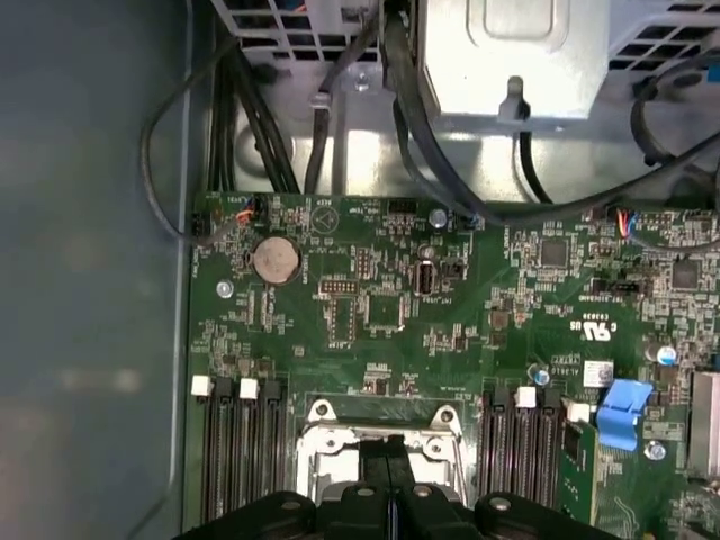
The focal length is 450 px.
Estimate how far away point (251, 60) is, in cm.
20.6
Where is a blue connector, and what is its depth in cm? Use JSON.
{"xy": [623, 404], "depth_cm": 19.2}
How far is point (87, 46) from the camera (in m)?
0.130
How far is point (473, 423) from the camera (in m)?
0.197
